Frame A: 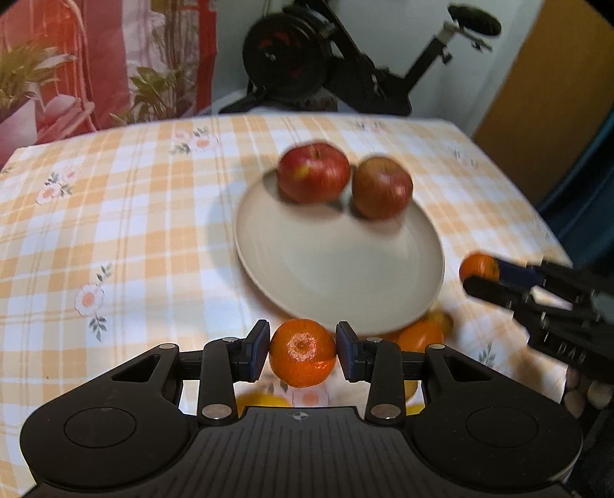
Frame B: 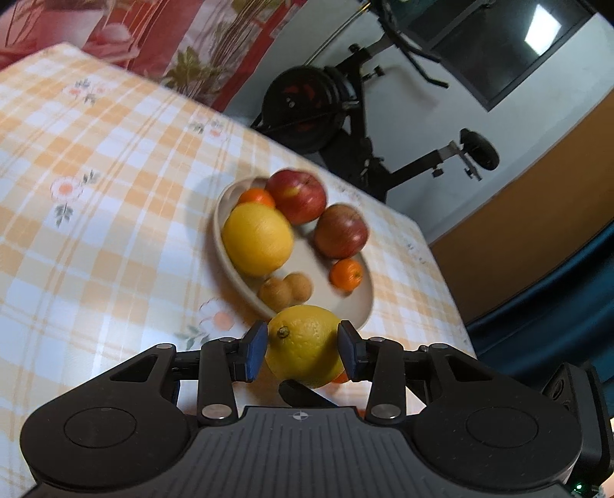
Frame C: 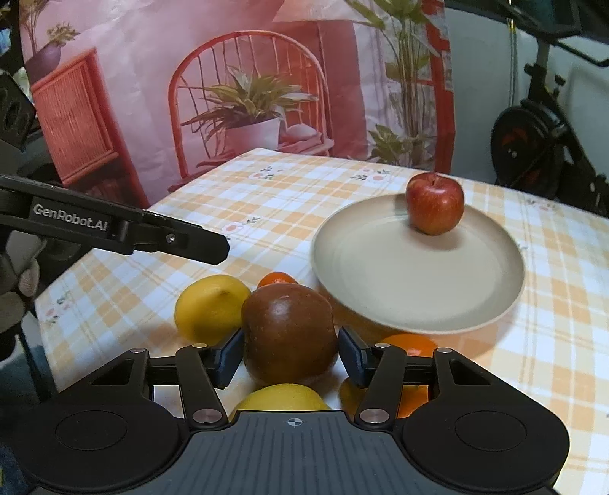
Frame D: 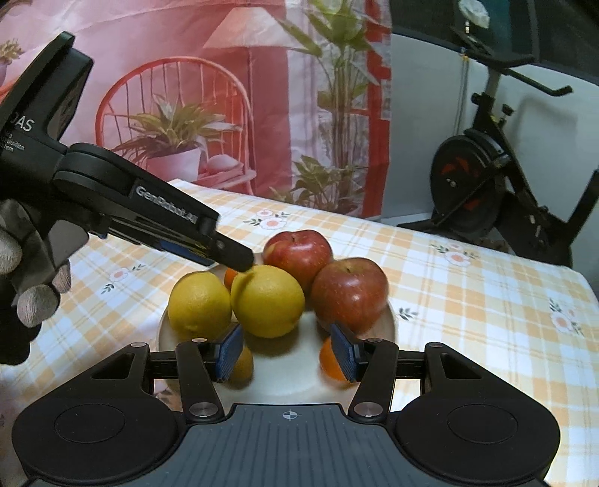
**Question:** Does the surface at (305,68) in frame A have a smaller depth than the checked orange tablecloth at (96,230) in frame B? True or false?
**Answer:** False.

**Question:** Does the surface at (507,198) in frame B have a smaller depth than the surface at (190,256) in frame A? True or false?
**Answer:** False.

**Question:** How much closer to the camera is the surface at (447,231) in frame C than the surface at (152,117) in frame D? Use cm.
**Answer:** 29.9 cm.

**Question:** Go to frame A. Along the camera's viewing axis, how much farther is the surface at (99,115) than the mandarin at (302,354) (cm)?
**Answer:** 33.7 cm.

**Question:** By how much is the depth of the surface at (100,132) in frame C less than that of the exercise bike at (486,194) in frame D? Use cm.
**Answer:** 40.8 cm.

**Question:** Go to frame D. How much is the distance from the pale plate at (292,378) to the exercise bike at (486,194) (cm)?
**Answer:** 116.0 cm.

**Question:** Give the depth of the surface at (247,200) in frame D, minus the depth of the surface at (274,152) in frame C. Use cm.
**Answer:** -11.7 cm.

